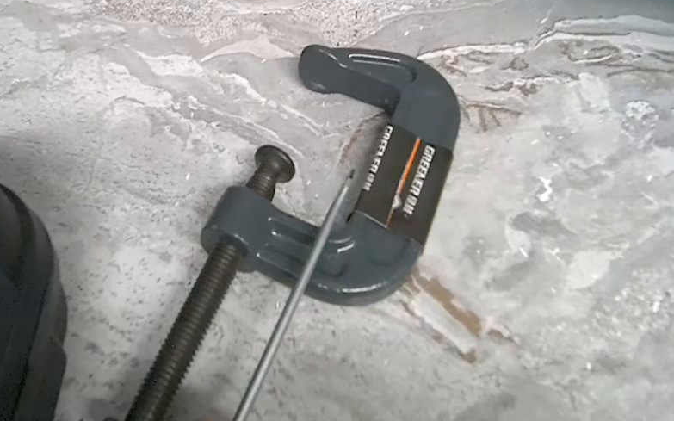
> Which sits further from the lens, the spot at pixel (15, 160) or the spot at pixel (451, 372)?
The spot at pixel (15, 160) is the more distant one.
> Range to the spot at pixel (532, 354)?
Somewhere near 17.0 cm.
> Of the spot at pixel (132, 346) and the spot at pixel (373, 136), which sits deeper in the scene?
That would be the spot at pixel (373, 136).
